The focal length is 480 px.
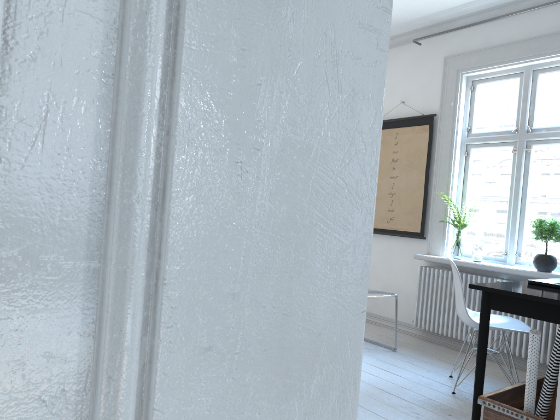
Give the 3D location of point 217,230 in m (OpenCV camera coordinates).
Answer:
(-0.03, 0.00, 0.20)

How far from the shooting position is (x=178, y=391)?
0.20 meters

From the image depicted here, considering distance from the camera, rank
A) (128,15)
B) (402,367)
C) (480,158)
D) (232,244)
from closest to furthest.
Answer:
(128,15) → (232,244) → (402,367) → (480,158)

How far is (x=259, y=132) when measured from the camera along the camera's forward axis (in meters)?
0.21

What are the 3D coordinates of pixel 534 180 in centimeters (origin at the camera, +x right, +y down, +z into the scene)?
(200, -30, 381)

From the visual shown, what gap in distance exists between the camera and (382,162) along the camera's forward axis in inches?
189

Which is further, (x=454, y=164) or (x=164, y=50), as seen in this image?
(x=454, y=164)

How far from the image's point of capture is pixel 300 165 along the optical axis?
0.75ft

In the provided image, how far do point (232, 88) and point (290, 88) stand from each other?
0.10 feet

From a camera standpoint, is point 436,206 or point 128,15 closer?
point 128,15

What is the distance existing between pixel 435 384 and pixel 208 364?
3.27 meters

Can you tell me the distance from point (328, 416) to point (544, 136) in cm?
407

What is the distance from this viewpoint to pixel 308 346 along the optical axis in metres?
0.24

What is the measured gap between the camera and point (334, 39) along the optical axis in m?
0.24

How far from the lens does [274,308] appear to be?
22cm

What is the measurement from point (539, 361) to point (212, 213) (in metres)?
4.05

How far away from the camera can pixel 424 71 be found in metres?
4.53

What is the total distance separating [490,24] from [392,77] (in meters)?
1.03

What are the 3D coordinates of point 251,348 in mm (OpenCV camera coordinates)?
(-13, 58, 218)

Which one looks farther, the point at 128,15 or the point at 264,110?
the point at 264,110

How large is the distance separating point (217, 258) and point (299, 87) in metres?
0.09

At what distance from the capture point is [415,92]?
4.59m

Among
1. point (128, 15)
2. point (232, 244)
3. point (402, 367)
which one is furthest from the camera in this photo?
point (402, 367)
